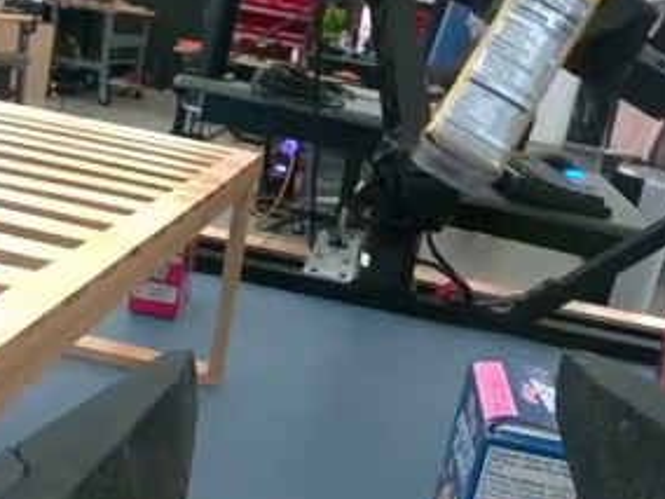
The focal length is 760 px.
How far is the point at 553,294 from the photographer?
0.750m

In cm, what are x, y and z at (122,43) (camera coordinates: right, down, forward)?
(-132.6, -130.0, 474.6)

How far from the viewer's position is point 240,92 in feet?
3.934

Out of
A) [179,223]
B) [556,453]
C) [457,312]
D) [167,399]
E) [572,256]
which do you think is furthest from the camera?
[572,256]

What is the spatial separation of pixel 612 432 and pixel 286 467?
1.278 ft

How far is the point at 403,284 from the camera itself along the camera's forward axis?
76.2cm

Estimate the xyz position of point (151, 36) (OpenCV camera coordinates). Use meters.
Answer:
(-1.160, -1.358, 4.801)

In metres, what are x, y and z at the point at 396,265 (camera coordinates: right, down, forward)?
(0.064, 0.016, 0.761)

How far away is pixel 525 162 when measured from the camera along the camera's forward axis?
1.334 m

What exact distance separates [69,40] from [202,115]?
3921 mm

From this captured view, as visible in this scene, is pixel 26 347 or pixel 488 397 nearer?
pixel 26 347

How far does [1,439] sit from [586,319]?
0.581 metres

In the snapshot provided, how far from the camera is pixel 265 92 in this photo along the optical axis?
1205 millimetres

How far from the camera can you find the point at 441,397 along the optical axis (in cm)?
59.5

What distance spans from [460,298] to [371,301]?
0.094m

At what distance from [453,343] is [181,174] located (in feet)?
1.269

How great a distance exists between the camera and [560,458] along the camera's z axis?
11.27 inches

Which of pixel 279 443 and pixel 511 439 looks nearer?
pixel 511 439

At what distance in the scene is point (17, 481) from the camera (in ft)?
0.218

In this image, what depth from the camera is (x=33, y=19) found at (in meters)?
4.271

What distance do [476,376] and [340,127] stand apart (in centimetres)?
84.3

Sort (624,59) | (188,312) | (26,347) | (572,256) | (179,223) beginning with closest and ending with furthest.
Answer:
1. (26,347)
2. (179,223)
3. (624,59)
4. (188,312)
5. (572,256)
